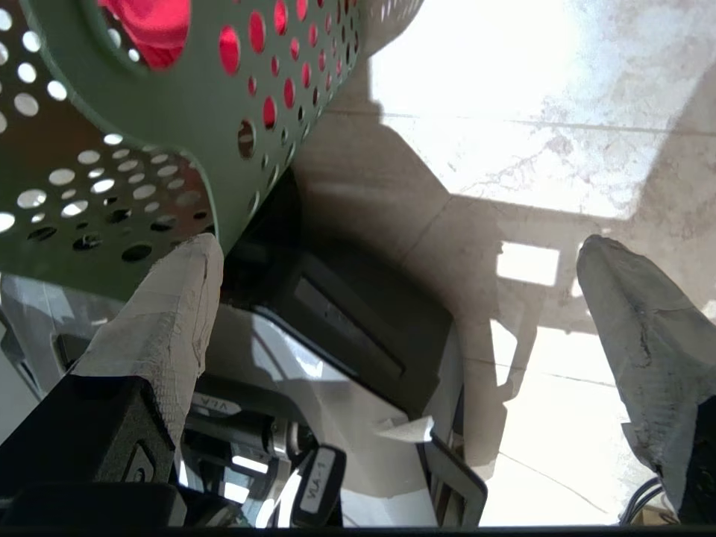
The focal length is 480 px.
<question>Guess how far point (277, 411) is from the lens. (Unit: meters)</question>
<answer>0.431 m</answer>
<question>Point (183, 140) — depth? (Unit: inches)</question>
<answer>7.2 in</answer>
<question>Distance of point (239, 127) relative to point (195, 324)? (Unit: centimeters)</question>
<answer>15.8 cm</answer>
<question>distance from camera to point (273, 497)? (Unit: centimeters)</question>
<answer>57.3 cm</answer>
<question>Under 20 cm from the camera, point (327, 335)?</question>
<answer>No</answer>
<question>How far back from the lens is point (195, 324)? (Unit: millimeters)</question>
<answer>91 mm</answer>
